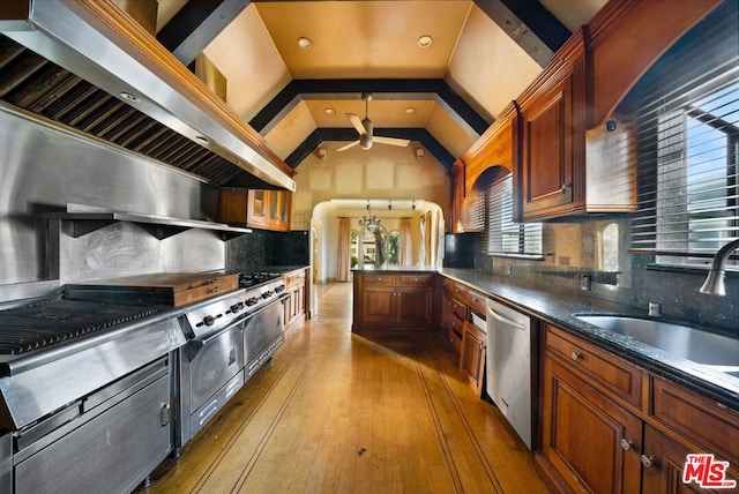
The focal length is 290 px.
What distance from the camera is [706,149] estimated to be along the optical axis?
1302mm

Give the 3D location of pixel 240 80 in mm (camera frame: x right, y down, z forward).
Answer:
(-1295, -1679, 2965)

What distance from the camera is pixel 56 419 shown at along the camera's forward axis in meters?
1.00

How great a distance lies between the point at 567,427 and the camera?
1394 millimetres

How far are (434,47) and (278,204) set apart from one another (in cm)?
262

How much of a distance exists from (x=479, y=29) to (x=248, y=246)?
3.53m

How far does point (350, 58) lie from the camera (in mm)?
3066

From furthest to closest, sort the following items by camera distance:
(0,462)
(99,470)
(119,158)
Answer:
(119,158) > (99,470) > (0,462)

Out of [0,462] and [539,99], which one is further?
[539,99]

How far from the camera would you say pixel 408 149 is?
502 cm

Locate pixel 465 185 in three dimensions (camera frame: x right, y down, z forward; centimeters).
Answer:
(134, -86, 409)

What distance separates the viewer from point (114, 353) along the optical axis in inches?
46.4

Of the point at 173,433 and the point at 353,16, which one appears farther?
the point at 353,16

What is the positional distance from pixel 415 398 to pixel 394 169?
12.0 feet

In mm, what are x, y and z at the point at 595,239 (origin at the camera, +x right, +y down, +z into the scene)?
(1520, -51, 1984)

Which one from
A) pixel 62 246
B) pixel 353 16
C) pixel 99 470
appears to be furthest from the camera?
pixel 353 16

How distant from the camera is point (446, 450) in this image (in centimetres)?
179

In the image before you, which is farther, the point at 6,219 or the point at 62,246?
the point at 62,246

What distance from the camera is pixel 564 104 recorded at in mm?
1904

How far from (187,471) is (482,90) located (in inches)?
151

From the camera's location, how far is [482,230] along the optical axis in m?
4.01

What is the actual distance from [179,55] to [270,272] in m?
2.23

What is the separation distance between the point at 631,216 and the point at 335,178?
4.04 m
